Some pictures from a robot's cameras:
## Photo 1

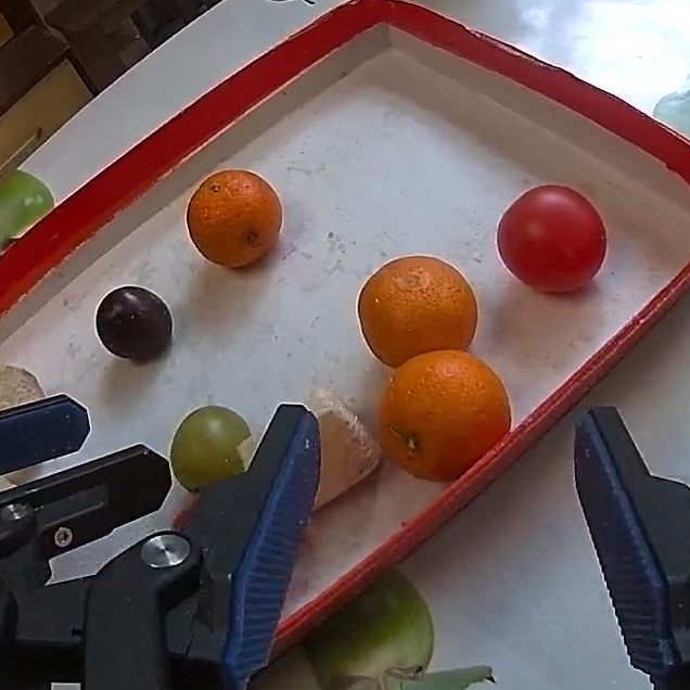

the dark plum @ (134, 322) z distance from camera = 8.6 inches
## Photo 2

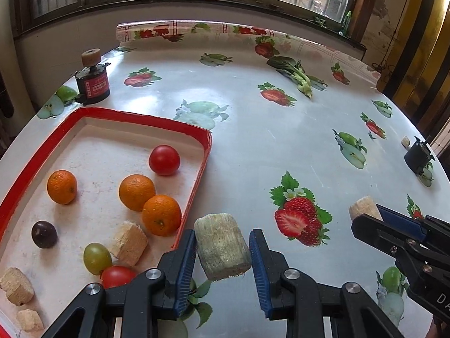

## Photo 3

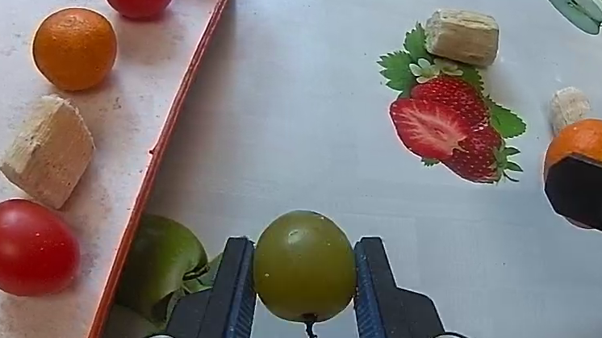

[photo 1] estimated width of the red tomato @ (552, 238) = 1.3 inches
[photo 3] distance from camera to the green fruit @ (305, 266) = 4.3 inches
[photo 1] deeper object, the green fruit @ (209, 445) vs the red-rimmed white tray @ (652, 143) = the red-rimmed white tray
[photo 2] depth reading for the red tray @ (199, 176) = 7.5 inches
